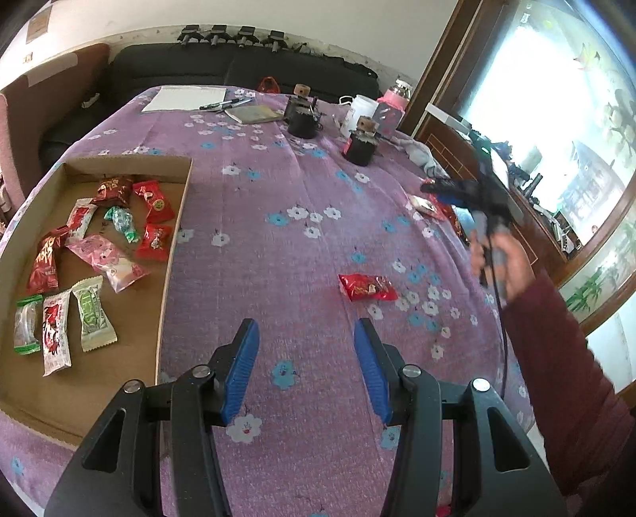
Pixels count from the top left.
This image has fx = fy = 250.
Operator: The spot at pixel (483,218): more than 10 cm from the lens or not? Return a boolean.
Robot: true
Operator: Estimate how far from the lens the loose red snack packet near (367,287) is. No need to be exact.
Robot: 24 cm
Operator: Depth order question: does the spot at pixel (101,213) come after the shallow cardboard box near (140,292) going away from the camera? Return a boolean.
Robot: true
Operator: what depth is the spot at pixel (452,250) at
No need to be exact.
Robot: 36 cm
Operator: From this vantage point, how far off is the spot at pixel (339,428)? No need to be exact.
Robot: 16 cm
